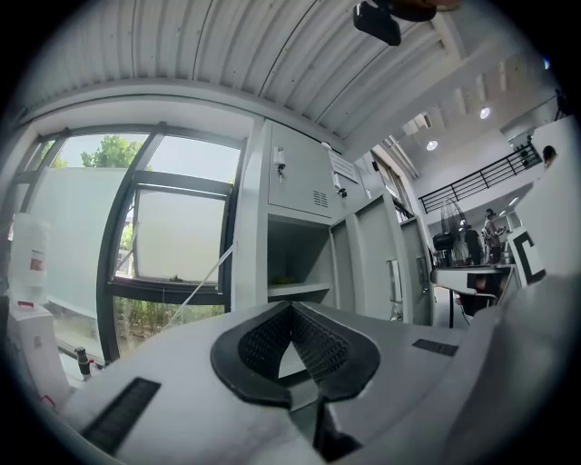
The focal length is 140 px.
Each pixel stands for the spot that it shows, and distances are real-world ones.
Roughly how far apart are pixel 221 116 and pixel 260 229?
1436 mm

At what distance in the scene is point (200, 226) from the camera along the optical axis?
1.023 metres

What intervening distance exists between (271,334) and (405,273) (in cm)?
27.1

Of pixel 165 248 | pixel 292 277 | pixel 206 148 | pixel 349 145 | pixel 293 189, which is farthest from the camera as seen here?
pixel 349 145

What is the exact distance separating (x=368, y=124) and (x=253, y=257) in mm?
1975

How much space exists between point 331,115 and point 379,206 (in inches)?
68.59

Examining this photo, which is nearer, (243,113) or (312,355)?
(312,355)

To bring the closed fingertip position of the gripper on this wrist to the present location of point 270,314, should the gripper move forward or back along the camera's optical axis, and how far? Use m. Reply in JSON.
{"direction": "back", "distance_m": 0.027}

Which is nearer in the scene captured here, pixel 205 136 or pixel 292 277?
pixel 292 277

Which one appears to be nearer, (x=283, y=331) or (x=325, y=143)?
(x=283, y=331)

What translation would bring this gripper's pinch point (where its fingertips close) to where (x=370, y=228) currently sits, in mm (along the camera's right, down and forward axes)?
(194, -65, 208)

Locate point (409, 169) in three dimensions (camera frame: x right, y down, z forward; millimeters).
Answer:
(5265, -2827, 4614)

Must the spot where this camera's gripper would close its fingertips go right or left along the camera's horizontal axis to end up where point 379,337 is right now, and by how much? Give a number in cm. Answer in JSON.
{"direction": "right", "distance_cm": 3.5}

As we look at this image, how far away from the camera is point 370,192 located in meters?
0.777

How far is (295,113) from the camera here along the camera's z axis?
127.8 centimetres

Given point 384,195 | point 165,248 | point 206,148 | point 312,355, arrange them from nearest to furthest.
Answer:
point 312,355
point 384,195
point 165,248
point 206,148

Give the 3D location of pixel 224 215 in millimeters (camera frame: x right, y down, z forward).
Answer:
(-531, -139, 1031)

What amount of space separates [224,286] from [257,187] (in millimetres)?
759

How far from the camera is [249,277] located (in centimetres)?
37.3

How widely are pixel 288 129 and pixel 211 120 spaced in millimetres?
1112

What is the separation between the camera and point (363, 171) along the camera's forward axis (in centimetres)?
82.6

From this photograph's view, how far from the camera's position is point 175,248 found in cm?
92.0

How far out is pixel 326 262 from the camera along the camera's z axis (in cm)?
50.9

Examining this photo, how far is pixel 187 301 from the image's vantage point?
522mm

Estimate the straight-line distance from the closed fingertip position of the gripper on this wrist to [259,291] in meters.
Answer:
0.232

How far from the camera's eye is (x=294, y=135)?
56.4cm

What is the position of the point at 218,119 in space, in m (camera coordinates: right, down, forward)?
(-0.720, -1.129, 1.032)
